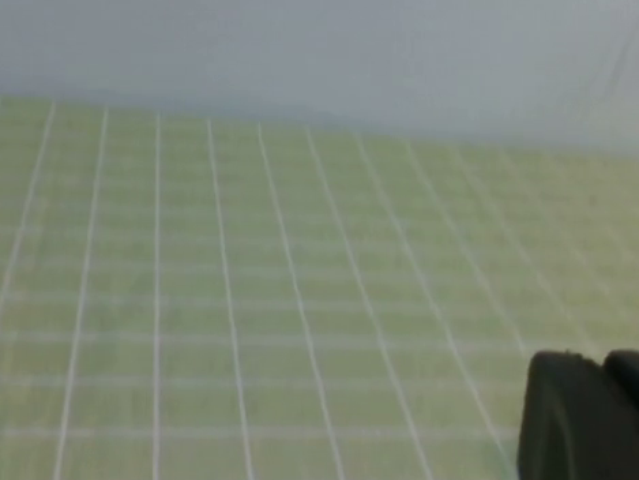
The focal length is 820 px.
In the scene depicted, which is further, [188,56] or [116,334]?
[188,56]

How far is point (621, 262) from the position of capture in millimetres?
669

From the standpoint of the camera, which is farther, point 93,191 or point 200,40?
point 200,40

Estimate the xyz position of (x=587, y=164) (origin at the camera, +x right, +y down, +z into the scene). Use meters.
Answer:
(0.262, -0.074, 0.824)

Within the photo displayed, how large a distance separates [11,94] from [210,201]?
0.26 metres

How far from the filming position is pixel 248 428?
1.502ft

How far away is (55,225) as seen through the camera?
1.978 feet

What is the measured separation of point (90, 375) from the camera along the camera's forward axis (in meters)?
0.47

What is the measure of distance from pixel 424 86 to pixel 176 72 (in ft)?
0.79

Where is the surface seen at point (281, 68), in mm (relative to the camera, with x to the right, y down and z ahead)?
(-36, -164, 785)

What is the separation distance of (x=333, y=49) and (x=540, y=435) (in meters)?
0.71

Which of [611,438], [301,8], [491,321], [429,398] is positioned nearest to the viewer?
[611,438]

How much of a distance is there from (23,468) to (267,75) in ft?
1.56

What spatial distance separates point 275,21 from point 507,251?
29.7 centimetres

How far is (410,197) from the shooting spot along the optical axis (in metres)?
0.72

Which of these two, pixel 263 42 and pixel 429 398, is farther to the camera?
pixel 263 42

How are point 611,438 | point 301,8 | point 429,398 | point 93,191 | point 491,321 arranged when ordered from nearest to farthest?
point 611,438 → point 429,398 → point 491,321 → point 93,191 → point 301,8

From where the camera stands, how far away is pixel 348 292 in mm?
585

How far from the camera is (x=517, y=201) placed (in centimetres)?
73.8

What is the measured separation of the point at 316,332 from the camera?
54.0 cm

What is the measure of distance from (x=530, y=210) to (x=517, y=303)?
0.15 metres

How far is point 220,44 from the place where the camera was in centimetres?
76.3

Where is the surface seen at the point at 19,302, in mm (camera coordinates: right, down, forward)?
(-193, 40, 523)
